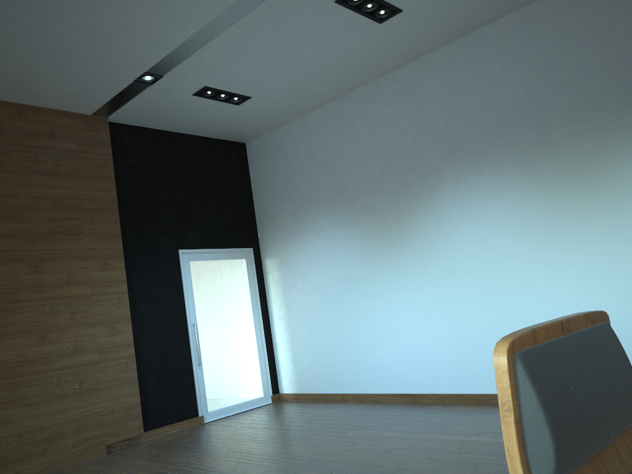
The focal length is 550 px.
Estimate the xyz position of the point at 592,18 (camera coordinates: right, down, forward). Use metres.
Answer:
(2.40, -2.11, 4.73)

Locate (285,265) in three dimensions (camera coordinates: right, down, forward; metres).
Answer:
(-0.42, 0.05, 7.47)

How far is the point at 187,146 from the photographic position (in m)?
7.19

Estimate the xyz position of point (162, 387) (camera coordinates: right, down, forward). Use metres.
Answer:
(-1.79, 1.47, 6.38)

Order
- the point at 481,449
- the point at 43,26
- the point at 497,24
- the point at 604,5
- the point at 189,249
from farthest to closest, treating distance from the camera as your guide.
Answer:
the point at 189,249
the point at 497,24
the point at 604,5
the point at 43,26
the point at 481,449

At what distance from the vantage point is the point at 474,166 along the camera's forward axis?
218 inches

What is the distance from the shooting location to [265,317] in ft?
25.2

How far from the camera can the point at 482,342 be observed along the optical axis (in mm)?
5544

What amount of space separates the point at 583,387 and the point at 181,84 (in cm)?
564

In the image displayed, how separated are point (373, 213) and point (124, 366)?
10.8ft

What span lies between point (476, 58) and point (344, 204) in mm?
2214

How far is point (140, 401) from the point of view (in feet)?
20.2

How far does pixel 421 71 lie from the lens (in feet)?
19.4

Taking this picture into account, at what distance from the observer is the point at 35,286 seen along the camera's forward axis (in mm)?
5456

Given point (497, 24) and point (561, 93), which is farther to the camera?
point (497, 24)

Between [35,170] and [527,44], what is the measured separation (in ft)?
16.5

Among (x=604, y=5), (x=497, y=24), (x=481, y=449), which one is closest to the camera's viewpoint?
(x=481, y=449)

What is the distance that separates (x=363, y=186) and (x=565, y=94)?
2388 mm

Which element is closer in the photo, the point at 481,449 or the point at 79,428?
the point at 481,449

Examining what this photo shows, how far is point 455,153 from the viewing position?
18.6ft

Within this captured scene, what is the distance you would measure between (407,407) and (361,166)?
2802mm

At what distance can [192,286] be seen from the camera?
690 centimetres

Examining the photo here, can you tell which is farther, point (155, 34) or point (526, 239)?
point (526, 239)
